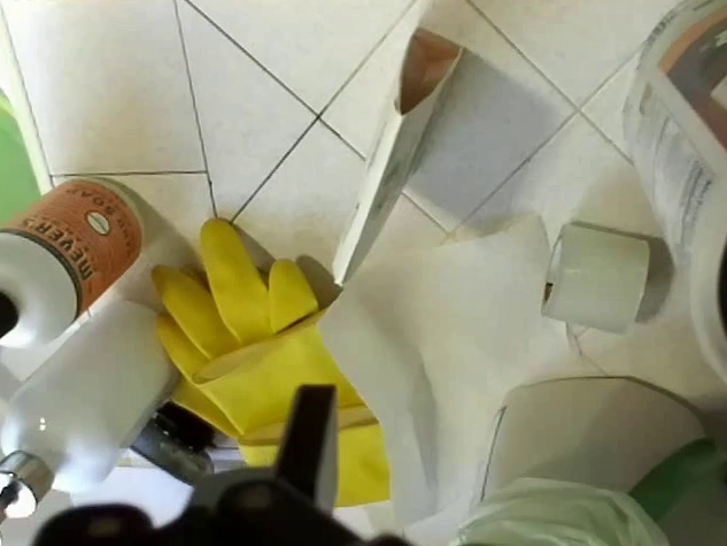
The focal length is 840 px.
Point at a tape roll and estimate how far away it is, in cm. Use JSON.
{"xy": [602, 259], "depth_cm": 47.8}
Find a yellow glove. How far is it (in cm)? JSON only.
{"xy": [234, 328], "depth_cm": 53.8}
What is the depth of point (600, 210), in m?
0.507
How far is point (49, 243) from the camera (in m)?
0.462
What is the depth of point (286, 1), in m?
0.475
